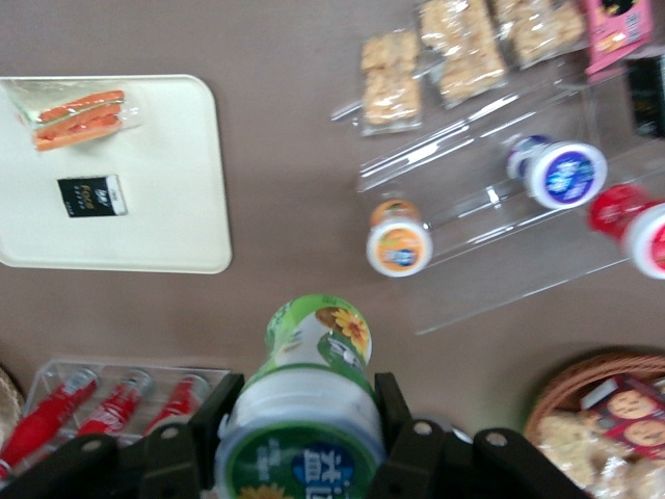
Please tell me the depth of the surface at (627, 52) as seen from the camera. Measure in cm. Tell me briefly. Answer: It's 38.6 centimeters away.
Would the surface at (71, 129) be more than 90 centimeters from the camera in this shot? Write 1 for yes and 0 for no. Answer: 0
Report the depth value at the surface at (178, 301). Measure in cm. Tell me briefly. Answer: It's about 61.4 centimeters away.
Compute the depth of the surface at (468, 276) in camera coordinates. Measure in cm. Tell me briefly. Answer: It's roughly 55.1 centimeters from the lens.
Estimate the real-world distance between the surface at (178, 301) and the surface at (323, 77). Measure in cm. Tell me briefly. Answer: Approximately 39.1 centimeters.
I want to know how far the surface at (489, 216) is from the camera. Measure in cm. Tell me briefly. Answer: It's 51.8 centimeters away.
